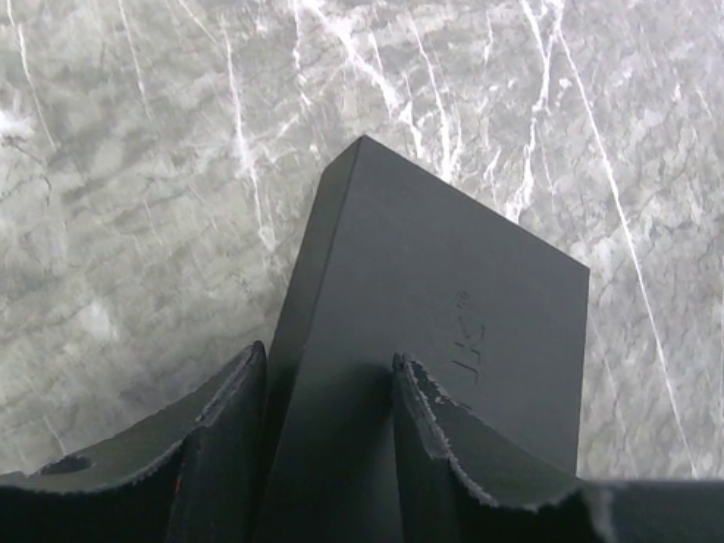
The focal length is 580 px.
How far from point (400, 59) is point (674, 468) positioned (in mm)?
205

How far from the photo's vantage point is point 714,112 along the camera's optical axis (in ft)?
1.175

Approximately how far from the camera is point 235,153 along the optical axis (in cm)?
17.4

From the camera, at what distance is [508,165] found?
0.240 metres

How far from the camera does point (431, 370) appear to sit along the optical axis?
0.154m

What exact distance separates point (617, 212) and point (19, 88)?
0.798 feet

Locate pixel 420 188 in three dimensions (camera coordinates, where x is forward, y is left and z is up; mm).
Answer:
(170, -17, 24)

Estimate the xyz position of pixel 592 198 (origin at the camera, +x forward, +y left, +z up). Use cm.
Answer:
(26.4, -10.5, 3.3)

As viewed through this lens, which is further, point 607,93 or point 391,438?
point 607,93

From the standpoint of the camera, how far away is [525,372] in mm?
173

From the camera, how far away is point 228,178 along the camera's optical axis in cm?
17.1

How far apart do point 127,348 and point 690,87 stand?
35.4 centimetres

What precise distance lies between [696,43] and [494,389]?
324mm

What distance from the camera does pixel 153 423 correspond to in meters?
0.093

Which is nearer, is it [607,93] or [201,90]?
[201,90]

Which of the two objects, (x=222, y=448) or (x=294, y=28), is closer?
(x=222, y=448)

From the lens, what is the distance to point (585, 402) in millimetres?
224

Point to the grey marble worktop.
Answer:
[62, 160]
